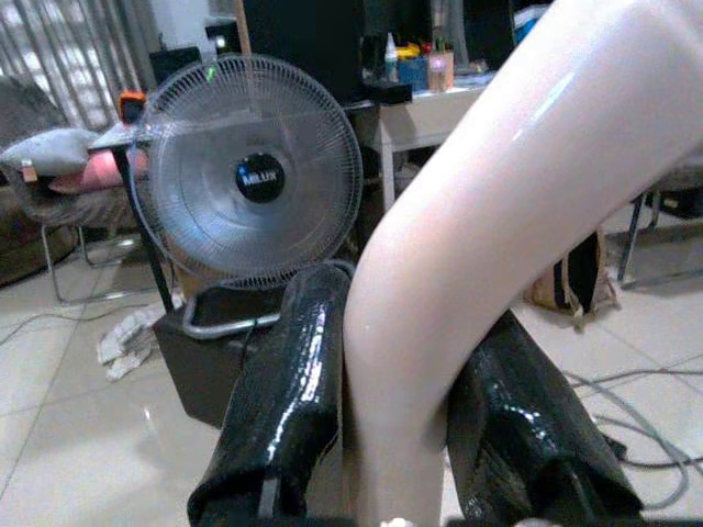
- How far is the spot at pixel column 244, row 326 from me, looking through this camera?
A) 24.0 cm
B) 46.7 cm
C) 12.3 cm
D) 90.9 cm
- D)
- The spot at pixel column 324, row 119 — depth?
A) 176.5 cm
B) 45.2 cm
C) 89.3 cm
- C)
- What's the distance from my viewpoint to the spot at pixel column 609, row 284?
A) 53.2 cm
B) 85.8 cm
C) 138.1 cm
- C)
- delta depth the spot at pixel column 142, row 340 vs the spot at pixel column 403, row 125?
A) 18.6 cm
B) 30.5 cm
C) 82.4 cm
D) 50.1 cm
- A)
- Work out how far the spot at pixel column 232, row 148 is from the camera's viewpoint.
A) 370.2 cm
B) 175.6 cm
C) 83.3 cm
D) 39.5 cm
- C)
- Depth of the spot at pixel column 229, row 228 from the viewer?
A) 32.0 cm
B) 141.1 cm
C) 86.1 cm
D) 52.5 cm
- C)
